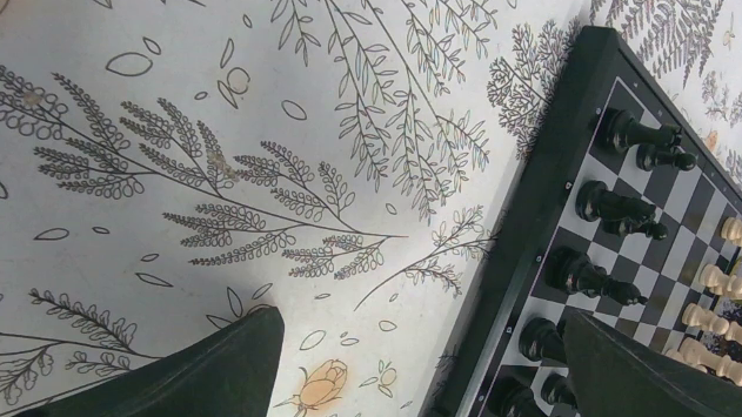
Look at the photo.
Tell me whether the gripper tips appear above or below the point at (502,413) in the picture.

above

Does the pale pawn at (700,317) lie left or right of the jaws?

right

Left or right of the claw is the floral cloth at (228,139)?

left

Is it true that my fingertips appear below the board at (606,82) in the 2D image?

yes

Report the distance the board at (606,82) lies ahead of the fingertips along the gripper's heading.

3.9 in

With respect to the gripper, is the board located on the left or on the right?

right

